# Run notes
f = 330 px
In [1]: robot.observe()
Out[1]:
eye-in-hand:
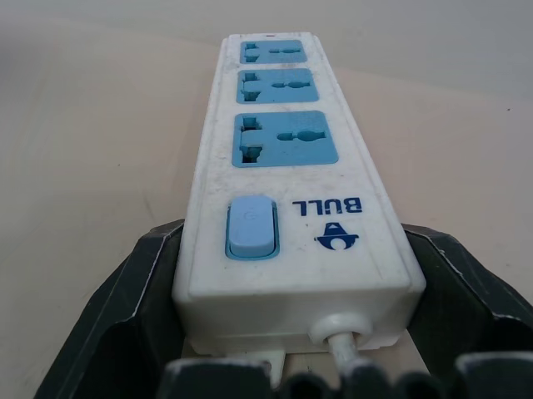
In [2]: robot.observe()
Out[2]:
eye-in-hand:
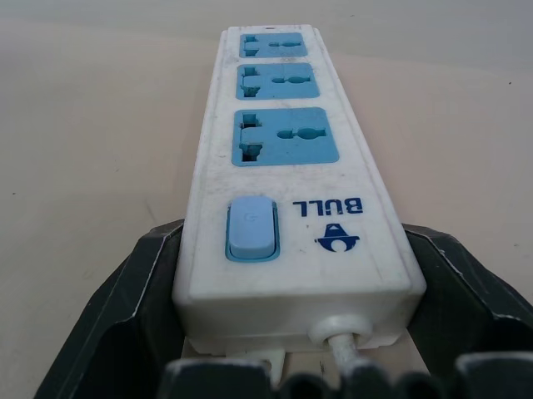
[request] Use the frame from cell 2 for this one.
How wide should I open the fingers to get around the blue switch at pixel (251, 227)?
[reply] 1.2 cm
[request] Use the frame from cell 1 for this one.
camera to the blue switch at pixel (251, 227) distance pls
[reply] 7.5 cm
